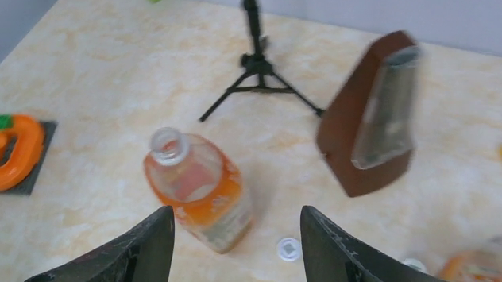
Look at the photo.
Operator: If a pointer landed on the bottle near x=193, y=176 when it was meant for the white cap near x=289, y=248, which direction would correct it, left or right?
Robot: Right.
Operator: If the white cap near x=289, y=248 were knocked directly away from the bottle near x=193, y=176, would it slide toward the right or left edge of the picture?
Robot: Right.
